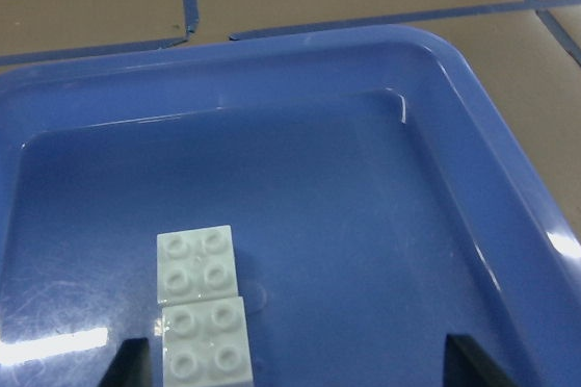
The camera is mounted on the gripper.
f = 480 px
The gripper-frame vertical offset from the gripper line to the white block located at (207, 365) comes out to 16 mm down.
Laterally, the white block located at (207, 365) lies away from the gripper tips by 31 mm to the left.
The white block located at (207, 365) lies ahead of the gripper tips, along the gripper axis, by 18 mm.
